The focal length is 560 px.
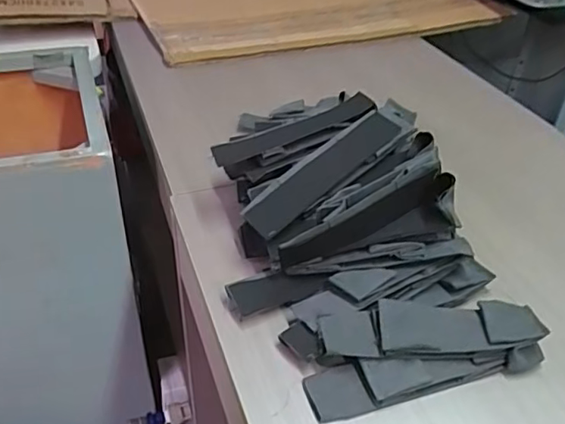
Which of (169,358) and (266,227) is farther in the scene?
(169,358)

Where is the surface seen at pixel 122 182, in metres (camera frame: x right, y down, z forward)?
(-0.510, -0.095, 1.785)

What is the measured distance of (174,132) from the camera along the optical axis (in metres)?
1.016

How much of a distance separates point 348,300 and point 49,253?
1.679 feet

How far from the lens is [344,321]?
499 mm

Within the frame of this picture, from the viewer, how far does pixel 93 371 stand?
0.956 m

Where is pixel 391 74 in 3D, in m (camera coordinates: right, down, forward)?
(0.222, -0.279, 1.136)

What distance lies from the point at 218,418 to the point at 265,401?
0.573 m

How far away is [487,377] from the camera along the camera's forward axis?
1.618 feet

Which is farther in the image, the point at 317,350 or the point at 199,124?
the point at 199,124

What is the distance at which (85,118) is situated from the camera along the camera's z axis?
1119 millimetres

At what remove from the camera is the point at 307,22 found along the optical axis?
3.722 feet

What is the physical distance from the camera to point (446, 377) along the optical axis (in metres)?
0.482

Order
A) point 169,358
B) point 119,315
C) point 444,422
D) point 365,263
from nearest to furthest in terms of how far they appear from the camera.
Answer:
point 444,422, point 365,263, point 119,315, point 169,358

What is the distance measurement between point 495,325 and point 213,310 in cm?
26.7

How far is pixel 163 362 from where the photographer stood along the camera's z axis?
1.162m

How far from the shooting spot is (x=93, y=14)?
1.170 metres

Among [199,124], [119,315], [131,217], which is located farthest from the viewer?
[131,217]

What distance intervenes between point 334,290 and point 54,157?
17.55 inches

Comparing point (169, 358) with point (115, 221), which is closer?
point (115, 221)

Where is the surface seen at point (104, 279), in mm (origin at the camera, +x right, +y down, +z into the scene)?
(-279, 105, 875)

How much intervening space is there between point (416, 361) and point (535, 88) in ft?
5.919

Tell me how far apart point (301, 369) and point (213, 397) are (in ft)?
1.861
